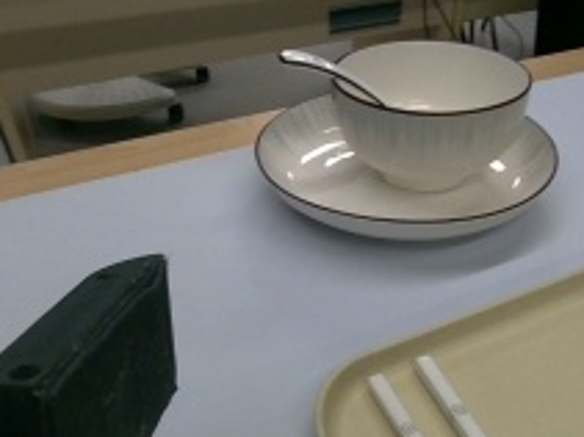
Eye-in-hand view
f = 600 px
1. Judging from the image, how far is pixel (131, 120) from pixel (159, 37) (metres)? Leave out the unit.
0.6
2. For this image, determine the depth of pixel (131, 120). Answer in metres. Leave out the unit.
2.0
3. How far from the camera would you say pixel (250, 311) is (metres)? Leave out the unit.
0.3
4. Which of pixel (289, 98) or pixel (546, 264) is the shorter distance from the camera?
pixel (546, 264)
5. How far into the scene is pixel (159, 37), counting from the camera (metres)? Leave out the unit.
1.4
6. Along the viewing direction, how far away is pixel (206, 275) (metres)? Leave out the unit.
0.3
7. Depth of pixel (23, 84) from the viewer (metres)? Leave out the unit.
1.3
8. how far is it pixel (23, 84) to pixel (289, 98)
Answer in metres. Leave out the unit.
0.9
